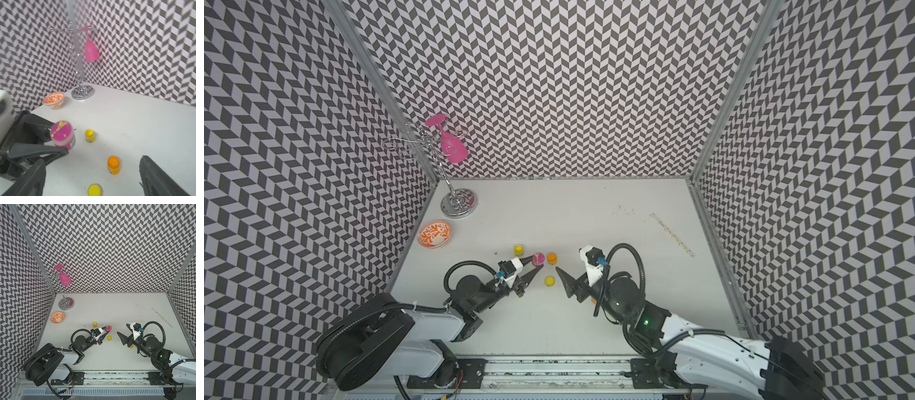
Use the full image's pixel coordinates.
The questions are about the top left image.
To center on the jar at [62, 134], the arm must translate left.
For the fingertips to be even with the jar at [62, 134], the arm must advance 2.4 inches.
